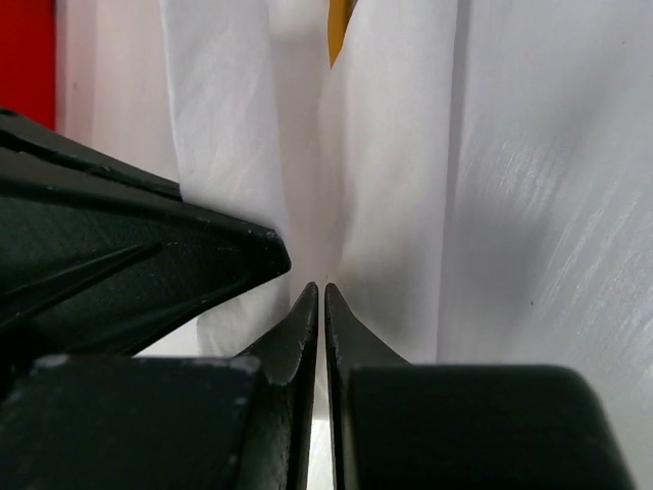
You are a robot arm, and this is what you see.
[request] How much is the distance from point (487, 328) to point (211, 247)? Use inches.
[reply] 3.6 inches.
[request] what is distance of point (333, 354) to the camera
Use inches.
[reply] 3.4 inches.
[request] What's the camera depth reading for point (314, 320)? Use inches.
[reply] 4.2 inches.
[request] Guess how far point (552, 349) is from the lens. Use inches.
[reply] 4.8 inches.
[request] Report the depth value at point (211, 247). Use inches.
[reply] 4.2 inches.
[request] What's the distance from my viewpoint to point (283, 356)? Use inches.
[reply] 3.2 inches.
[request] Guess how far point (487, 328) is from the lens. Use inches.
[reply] 5.2 inches.
